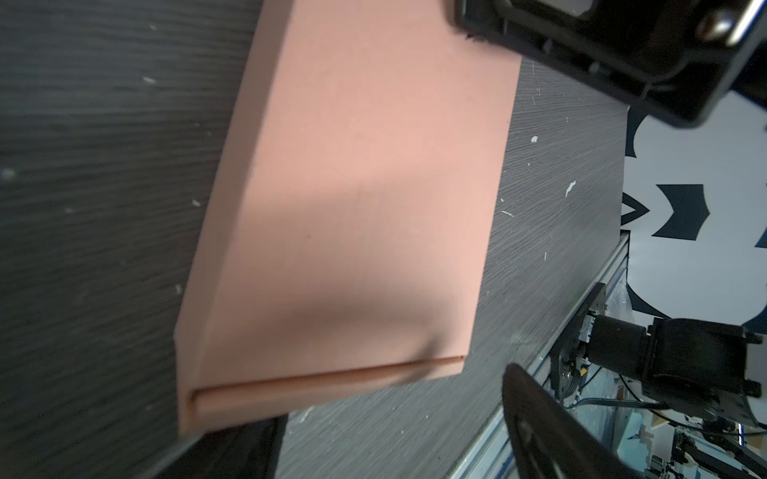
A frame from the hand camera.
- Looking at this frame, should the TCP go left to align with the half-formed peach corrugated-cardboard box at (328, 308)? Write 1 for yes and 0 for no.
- 1
